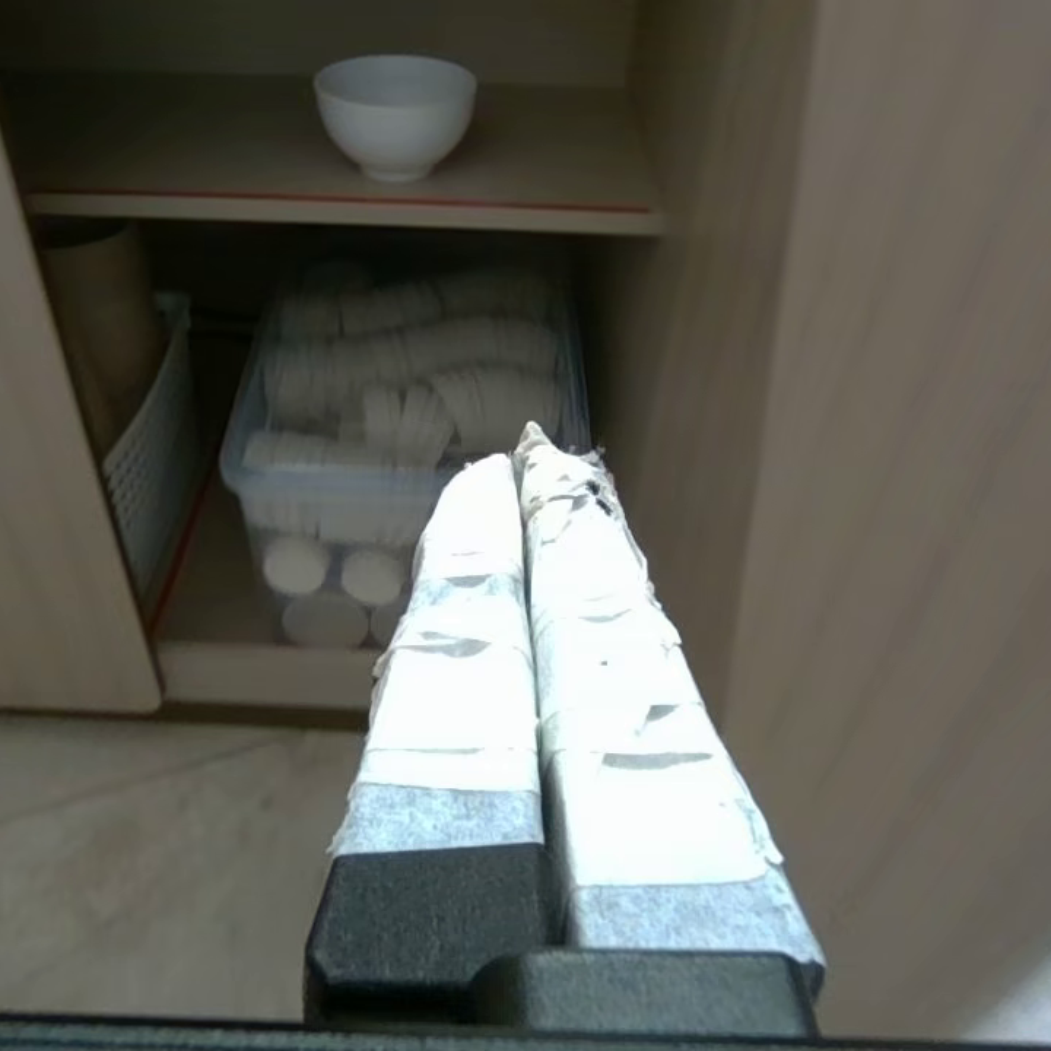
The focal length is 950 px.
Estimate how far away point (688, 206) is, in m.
0.568
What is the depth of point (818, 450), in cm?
40.6
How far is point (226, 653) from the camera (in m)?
0.849
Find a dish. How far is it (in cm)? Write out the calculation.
Location: (394, 114)
Edge pixels: (320, 118), (472, 118)
Apparent size = 472 - 320 = 152 px
Actual size ~ 10.4 cm
Distance from the camera = focal length * actual size / apparent size = 950 * 10.4 / 152 = 65.0 cm
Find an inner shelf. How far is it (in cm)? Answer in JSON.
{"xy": [205, 162], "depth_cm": 70.0}
